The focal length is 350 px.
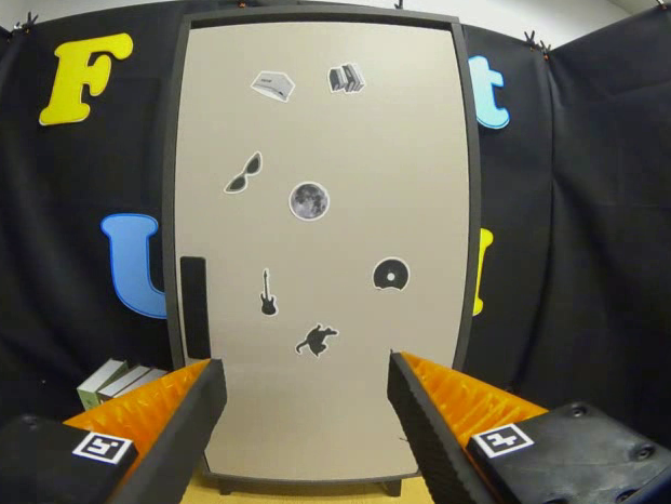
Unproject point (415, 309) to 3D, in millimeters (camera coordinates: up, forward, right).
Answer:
(-81, 416, 96)

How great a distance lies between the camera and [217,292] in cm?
39.5

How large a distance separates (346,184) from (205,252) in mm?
183

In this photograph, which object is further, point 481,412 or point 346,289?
point 346,289

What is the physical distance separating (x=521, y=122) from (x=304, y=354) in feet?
3.31

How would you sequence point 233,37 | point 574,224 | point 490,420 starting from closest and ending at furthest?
point 490,420 → point 233,37 → point 574,224

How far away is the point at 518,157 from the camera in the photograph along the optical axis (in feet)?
3.15

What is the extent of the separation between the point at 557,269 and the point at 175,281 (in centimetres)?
107.0

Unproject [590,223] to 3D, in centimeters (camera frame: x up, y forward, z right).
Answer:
(7.0, 86.8, 77.3)

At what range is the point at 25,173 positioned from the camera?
63.7 centimetres

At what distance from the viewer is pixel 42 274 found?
68.9cm

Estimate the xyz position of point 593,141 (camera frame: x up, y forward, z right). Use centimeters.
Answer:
(34.7, 81.4, 79.6)

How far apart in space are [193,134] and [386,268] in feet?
0.94

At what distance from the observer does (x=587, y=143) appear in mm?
836

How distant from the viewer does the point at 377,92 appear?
0.37 m

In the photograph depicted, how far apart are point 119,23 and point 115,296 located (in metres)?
0.84

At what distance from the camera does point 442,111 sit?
0.38 m

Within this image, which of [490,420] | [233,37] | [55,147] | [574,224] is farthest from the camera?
[574,224]

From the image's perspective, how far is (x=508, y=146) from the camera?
0.95m

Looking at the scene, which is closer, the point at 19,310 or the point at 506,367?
the point at 19,310

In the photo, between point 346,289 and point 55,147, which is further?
point 55,147

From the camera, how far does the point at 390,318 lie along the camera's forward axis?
1.365ft

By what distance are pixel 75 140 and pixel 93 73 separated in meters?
0.21
